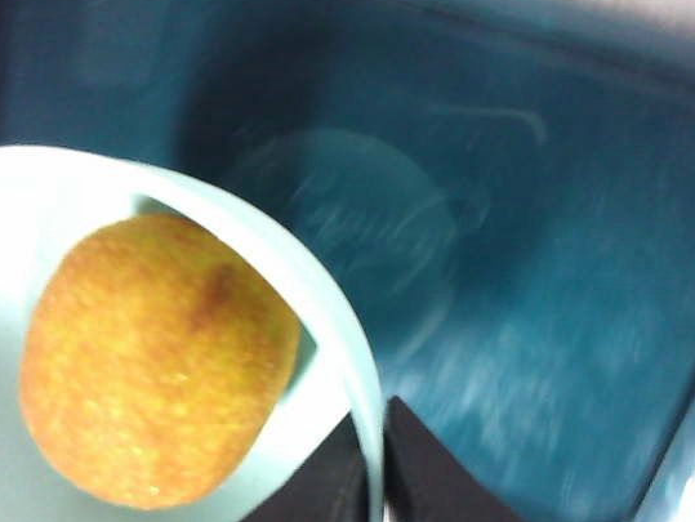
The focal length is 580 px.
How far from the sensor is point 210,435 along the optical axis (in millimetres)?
123

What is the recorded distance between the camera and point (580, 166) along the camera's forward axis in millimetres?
162

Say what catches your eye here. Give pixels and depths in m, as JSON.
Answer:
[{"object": "orange-brown fruit", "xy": [154, 358], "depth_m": 0.118}]

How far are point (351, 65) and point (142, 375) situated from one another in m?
0.10

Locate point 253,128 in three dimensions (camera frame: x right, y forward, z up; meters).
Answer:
(-0.028, 0.179, 0.040)

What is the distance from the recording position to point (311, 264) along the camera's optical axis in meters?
0.12

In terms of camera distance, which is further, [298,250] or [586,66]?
[586,66]

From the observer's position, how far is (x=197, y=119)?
0.18 meters

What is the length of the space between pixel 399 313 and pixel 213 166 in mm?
74

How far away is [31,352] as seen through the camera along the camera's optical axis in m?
0.13

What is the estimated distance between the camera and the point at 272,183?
18.2 centimetres

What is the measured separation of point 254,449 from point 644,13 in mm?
157

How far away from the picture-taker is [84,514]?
0.508ft

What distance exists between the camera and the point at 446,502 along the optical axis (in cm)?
8.0

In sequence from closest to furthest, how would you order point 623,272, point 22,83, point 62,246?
point 62,246, point 623,272, point 22,83

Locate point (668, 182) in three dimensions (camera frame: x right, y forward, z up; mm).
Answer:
(88, 157, 22)

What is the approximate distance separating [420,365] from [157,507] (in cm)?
8.7

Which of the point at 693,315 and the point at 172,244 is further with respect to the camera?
the point at 693,315
